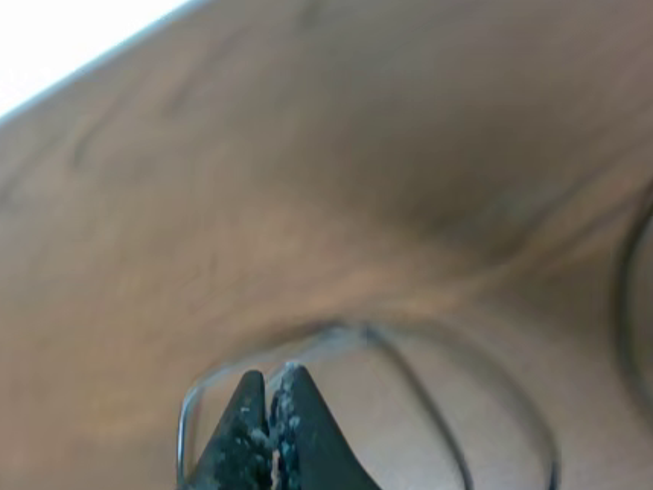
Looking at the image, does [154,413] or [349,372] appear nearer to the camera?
[349,372]

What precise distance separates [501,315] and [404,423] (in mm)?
88

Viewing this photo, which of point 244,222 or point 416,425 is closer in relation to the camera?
point 416,425

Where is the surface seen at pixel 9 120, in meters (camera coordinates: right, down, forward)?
(-0.333, -0.131, 0.481)

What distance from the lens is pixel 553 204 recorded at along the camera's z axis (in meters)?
0.327

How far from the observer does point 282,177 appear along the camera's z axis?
1.250 ft

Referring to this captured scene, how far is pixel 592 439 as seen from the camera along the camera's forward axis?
0.284 meters

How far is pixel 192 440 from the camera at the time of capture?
13.12 inches

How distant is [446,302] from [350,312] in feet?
0.201

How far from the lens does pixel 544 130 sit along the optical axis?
34.4 centimetres

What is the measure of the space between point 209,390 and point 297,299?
0.090 meters

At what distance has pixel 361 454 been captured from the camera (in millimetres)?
307

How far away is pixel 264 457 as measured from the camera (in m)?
0.067

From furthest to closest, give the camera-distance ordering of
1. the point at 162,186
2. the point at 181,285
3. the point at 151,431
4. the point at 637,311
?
the point at 162,186
the point at 181,285
the point at 151,431
the point at 637,311

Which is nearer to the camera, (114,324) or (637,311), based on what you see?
(637,311)

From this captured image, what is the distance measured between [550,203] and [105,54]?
1.368ft

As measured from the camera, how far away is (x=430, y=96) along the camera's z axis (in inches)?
14.64

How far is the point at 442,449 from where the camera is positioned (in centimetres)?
29.8

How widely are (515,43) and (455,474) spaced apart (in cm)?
29.2

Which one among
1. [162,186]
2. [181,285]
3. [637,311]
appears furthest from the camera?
[162,186]

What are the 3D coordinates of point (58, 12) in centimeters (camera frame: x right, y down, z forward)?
(-22.4, -19.5, 38.7)

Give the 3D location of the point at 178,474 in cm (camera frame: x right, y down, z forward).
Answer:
(-10.1, 15.7, 32.8)

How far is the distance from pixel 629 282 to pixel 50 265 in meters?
0.429
